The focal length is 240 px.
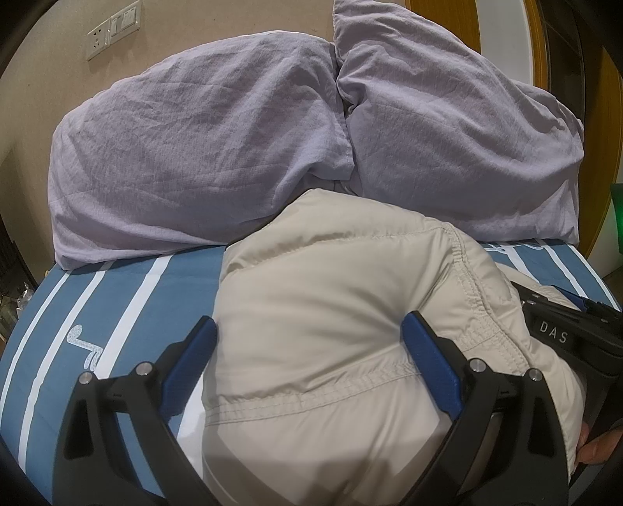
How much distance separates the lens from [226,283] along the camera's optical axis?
0.126 meters

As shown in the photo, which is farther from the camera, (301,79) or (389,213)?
(301,79)

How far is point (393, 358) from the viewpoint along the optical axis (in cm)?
10.0

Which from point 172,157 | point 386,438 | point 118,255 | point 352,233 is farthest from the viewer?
point 118,255

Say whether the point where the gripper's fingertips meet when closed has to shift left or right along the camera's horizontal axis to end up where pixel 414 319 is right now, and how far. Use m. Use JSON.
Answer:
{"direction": "right", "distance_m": 0.048}

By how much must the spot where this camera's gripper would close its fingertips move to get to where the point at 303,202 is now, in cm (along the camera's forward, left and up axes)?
(1.6, 0.4, 6.7)

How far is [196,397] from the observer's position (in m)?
0.137

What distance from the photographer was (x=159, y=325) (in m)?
0.213

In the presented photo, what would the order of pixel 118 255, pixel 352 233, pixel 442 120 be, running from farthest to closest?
pixel 118 255
pixel 442 120
pixel 352 233

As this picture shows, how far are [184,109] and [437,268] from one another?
0.324 meters

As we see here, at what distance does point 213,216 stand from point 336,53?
0.292 metres

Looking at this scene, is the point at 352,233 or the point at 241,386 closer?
the point at 241,386

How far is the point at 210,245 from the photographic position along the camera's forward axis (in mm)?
321

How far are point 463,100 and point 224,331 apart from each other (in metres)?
0.356

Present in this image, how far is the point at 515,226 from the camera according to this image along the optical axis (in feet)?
0.882

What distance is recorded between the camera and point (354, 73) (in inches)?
9.69

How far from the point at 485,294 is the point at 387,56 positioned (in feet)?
1.006

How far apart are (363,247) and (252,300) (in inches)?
2.37

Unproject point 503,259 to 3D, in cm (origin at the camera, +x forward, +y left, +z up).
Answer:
(26.4, -28.0, -0.8)

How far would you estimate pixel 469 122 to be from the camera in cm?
21.8

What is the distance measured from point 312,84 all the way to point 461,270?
289 mm

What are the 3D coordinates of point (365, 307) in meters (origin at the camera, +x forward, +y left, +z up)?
(0.106, -0.025, -0.024)

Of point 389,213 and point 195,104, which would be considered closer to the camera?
point 389,213

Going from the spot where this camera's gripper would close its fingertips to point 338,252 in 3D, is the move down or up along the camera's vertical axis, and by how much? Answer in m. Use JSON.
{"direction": "up", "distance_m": 0.036}

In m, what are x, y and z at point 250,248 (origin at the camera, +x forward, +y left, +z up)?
(0.132, 0.033, 0.003)

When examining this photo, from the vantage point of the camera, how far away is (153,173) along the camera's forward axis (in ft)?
0.826

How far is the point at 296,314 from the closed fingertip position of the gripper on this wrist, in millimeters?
30
